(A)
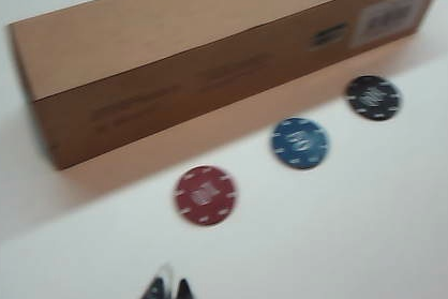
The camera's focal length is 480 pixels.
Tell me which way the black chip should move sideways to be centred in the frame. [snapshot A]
left
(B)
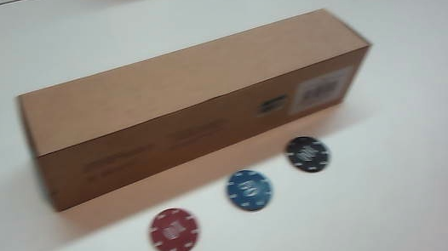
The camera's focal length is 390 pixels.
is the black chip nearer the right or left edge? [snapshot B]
right
